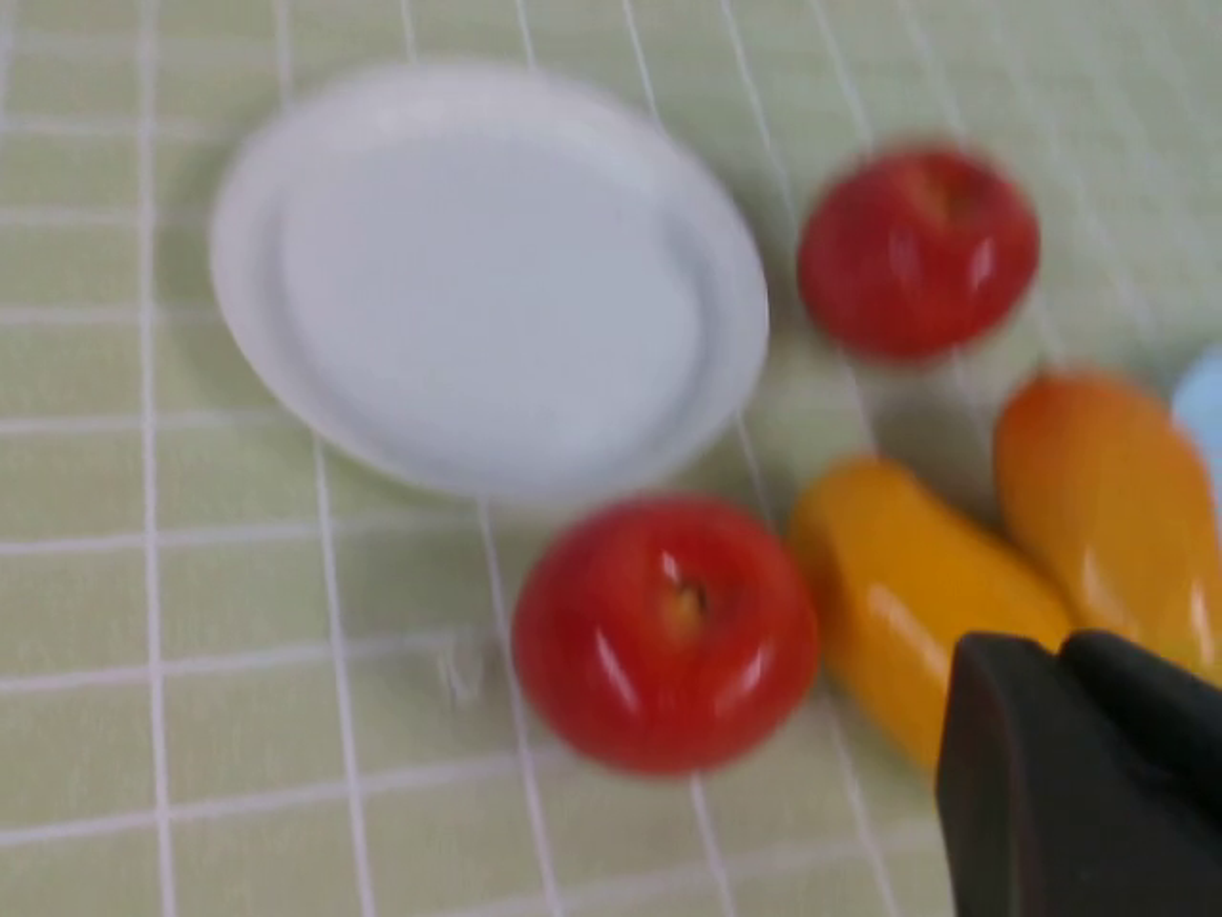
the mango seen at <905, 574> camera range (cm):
33
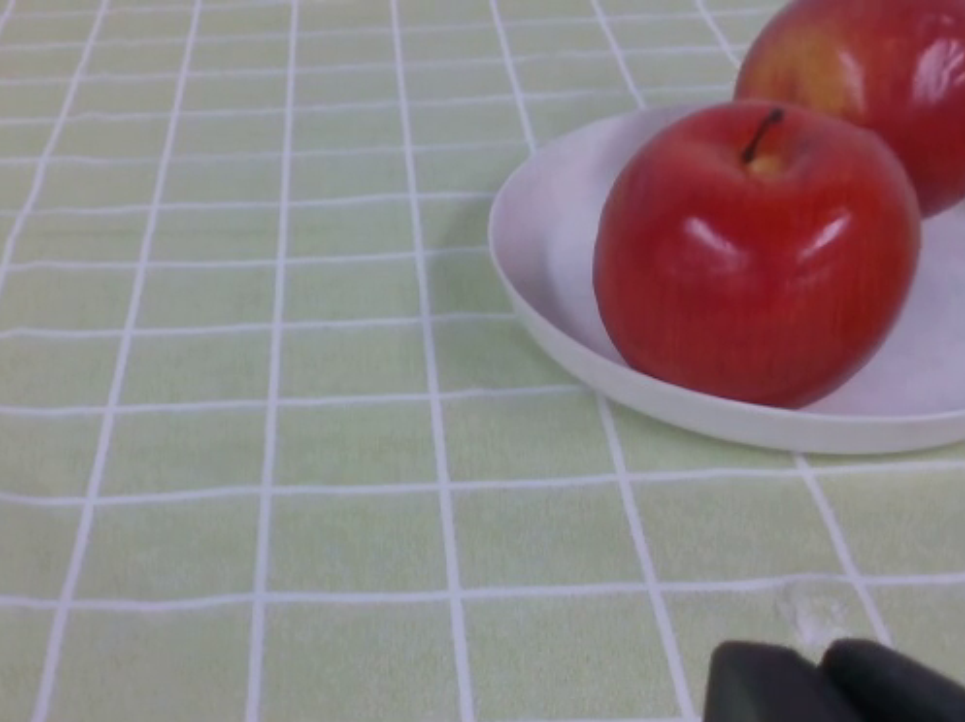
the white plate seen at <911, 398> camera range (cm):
33
